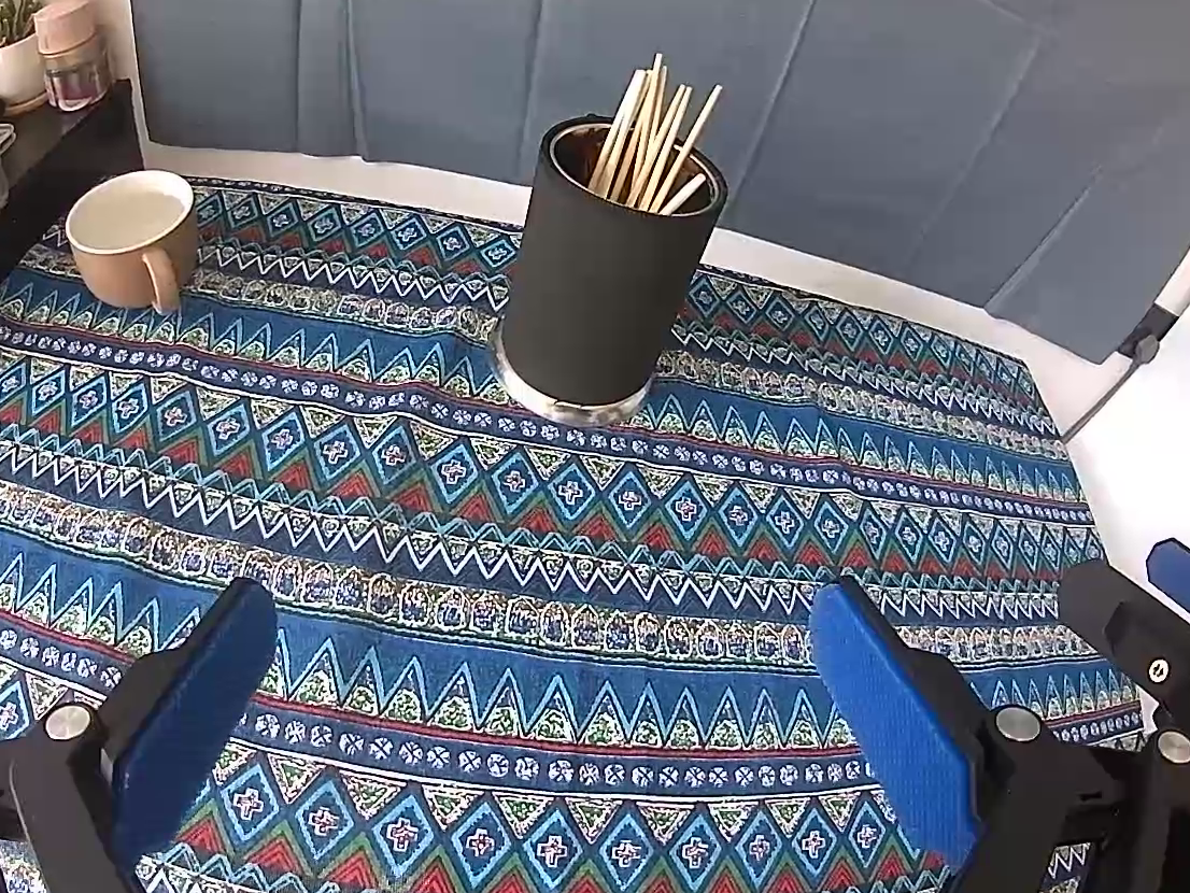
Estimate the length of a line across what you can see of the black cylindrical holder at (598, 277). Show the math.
Physical size ≈ 10.0 cm
Opposite edges: (520, 247), (681, 307)
Size in the image = √((681 − 520)² + (307 − 247)²) = 172 px
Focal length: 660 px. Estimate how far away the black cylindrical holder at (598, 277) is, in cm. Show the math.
Distance = focal length × physical size / size in the image = 660 × 10.0 / 172 = 38.4 cm
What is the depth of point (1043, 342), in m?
0.637
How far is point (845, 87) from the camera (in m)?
0.469
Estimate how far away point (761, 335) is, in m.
0.534
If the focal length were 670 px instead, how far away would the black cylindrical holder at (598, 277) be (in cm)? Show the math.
Distance = focal length × physical size / size in the image = 670 × 10.0 / 172 = 39.0 cm
